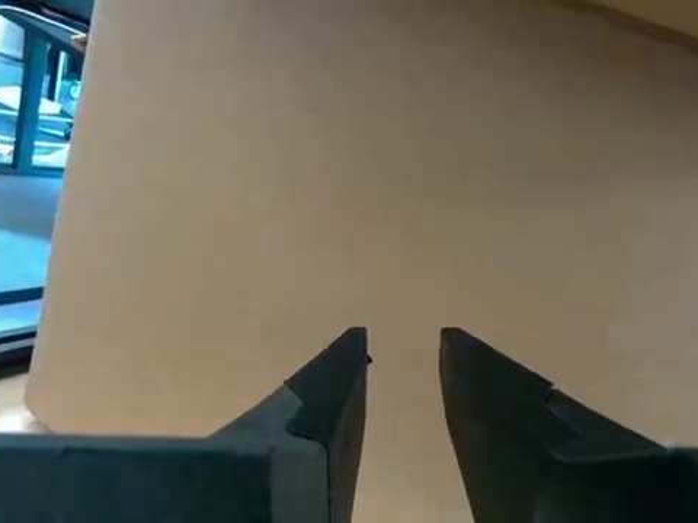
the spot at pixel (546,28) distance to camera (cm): 15
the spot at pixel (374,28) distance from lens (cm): 17
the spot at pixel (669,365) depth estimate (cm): 15
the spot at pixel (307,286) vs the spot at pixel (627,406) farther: spot at pixel (307,286)
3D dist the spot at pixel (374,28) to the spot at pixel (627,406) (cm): 16
